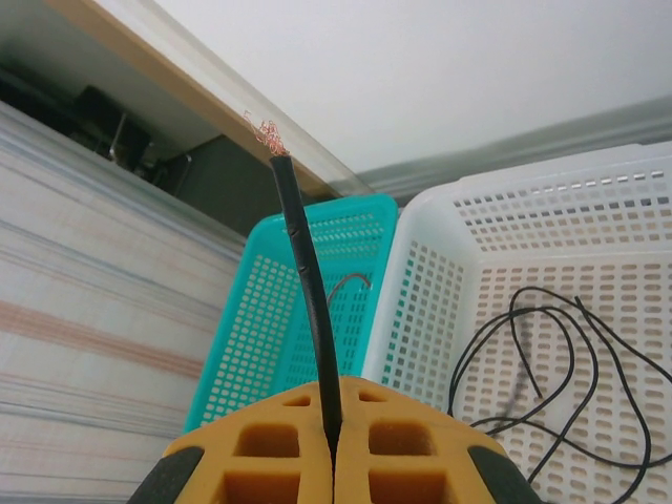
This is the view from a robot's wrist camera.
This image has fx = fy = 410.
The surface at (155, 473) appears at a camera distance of 6 centimeters.
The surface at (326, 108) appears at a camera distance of 52 centimeters.
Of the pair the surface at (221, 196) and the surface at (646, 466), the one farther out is the surface at (221, 196).
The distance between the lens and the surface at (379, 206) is 46 centimeters.
